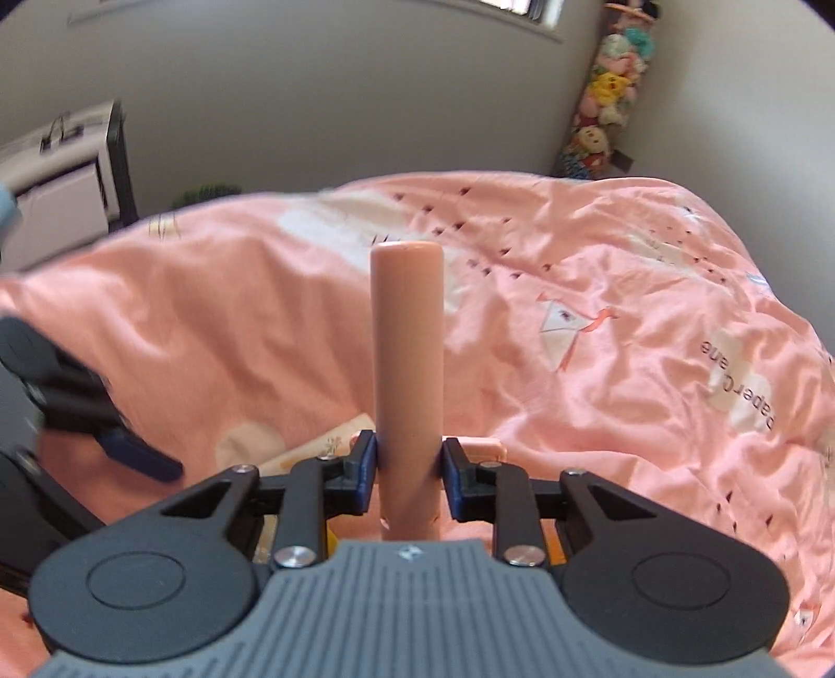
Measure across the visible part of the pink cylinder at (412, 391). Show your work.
Actual span ≈ 2.2 cm
Edge pixels: (375, 391), (443, 391)
Span in the image = 443 - 375 = 68 px
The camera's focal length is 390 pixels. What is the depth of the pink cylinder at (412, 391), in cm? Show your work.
Depth = focal length * actual span / span in the image = 390 * 2.2 / 68 = 12.6 cm
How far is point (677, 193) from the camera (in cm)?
80.7
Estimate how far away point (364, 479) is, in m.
0.10
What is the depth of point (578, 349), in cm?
39.3
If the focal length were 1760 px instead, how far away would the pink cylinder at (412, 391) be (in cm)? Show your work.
Depth = focal length * actual span / span in the image = 1760 * 2.2 / 68 = 56.9 cm
